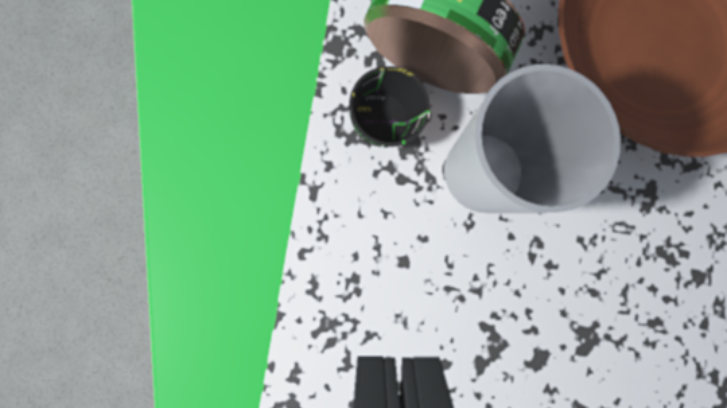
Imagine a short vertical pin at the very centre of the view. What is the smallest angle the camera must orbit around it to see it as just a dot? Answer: 10°
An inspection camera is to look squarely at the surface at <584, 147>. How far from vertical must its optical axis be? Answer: 84°
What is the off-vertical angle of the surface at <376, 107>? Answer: 90°
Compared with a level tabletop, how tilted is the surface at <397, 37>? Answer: 90°
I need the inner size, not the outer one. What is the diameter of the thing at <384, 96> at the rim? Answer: 4.2 centimetres
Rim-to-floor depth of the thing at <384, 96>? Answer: 3.0 centimetres
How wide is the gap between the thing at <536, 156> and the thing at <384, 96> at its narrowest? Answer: 2.0 centimetres
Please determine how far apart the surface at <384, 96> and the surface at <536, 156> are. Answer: 9.6 centimetres
